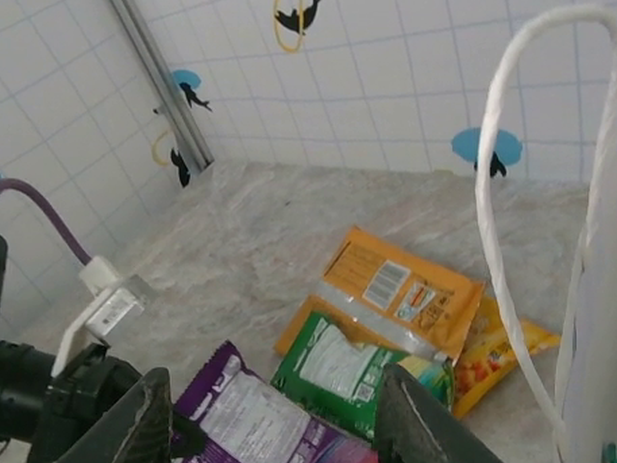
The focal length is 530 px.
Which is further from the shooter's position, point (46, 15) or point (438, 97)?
point (46, 15)

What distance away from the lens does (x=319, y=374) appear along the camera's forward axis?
45.2 centimetres

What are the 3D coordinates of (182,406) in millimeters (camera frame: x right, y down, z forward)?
(-87, 121, 365)

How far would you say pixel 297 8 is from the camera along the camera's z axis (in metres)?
0.70

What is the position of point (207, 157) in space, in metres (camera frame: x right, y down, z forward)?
(-0.204, -0.149, 1.048)

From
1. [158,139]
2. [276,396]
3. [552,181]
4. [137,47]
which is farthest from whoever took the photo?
[158,139]

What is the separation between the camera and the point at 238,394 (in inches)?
14.73

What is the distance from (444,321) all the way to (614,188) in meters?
0.24

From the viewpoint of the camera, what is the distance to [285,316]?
612mm

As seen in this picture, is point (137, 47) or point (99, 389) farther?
point (137, 47)

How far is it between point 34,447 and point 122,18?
768 mm

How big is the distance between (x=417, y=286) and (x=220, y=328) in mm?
255

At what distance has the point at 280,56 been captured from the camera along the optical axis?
30.61 inches

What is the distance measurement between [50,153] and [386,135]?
538 mm

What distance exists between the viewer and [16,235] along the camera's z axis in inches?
31.72

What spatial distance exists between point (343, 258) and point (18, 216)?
1.833 feet

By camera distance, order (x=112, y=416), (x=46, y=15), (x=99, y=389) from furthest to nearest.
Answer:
(x=46, y=15)
(x=99, y=389)
(x=112, y=416)

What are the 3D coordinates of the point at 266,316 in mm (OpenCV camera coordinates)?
(-50, 99, 622)

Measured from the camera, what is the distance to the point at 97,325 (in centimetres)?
33.0

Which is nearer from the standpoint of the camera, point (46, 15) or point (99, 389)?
point (99, 389)

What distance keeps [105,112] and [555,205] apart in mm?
714

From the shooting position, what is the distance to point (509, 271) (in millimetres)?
556

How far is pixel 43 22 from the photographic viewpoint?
0.79 m
